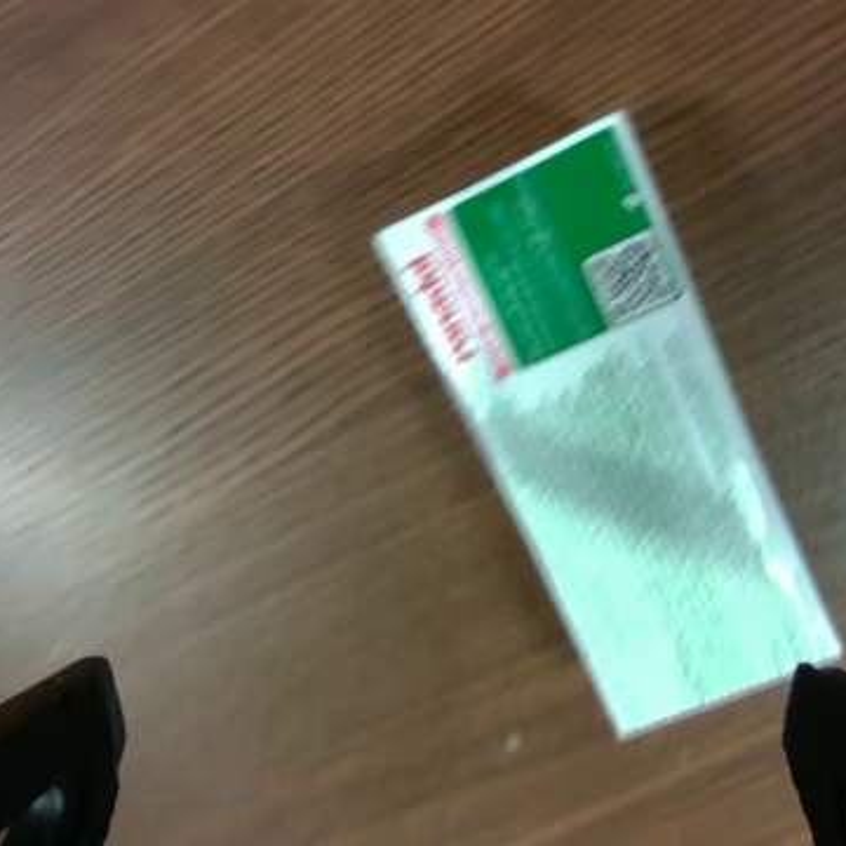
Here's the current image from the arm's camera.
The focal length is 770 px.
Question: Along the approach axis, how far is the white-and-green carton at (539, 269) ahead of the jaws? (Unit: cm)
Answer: Approx. 7.2 cm.

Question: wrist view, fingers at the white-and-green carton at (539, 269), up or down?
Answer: It has to go up to point at the white-and-green carton at (539, 269).

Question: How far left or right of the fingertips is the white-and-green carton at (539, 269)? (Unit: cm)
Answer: Close to 1.2 cm right.

